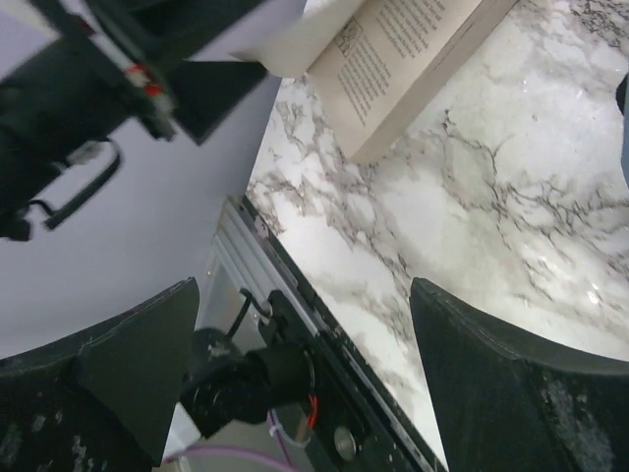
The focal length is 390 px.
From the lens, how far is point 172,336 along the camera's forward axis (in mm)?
122

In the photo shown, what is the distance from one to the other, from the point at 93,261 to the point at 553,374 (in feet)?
1.99

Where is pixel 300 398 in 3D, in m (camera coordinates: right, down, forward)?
(-0.018, 0.168, 0.403)

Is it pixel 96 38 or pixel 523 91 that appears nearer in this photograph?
pixel 96 38

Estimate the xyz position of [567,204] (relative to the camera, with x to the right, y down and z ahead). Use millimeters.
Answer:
(147, -21, 225)

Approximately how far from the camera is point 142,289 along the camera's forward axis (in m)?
0.62

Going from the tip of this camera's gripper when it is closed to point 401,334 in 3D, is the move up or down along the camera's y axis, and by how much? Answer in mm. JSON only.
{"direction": "down", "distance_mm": 61}

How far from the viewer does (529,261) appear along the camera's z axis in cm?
24.2

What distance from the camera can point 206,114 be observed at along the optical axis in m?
0.29

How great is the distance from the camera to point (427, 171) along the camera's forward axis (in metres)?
0.30

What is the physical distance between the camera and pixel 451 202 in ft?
0.94

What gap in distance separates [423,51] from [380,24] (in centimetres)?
5.8

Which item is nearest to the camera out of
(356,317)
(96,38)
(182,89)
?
(96,38)

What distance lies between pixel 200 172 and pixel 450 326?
0.50m

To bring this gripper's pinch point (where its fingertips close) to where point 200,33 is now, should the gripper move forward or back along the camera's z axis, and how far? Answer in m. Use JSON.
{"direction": "forward", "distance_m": 0.045}

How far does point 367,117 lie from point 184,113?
143mm

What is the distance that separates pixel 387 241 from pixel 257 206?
0.780ft

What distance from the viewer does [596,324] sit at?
0.21m

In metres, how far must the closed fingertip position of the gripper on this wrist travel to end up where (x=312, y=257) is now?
0.28

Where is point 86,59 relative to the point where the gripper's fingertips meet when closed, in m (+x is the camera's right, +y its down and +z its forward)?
(-0.113, -0.112, 0.047)

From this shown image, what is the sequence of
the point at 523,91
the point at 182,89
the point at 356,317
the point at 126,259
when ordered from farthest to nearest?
the point at 126,259 > the point at 356,317 > the point at 182,89 > the point at 523,91

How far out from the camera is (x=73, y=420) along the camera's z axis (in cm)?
7.4

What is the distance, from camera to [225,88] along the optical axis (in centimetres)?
29.3

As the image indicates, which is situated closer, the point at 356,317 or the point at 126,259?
the point at 356,317

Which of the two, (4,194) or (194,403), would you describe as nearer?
(4,194)

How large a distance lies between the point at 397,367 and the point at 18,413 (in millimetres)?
303

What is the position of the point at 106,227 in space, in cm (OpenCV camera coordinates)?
(-29.2, -1.5, 52.9)
